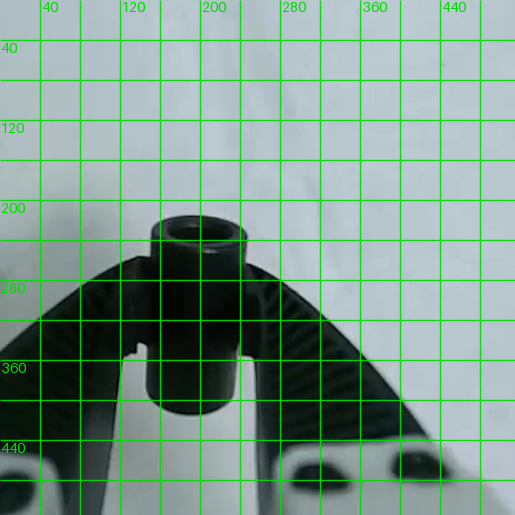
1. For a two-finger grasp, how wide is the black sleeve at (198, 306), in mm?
roughly 20 millimetres
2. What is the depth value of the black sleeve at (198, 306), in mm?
roughly 124 millimetres
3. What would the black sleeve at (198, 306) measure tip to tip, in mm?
roughly 43 millimetres
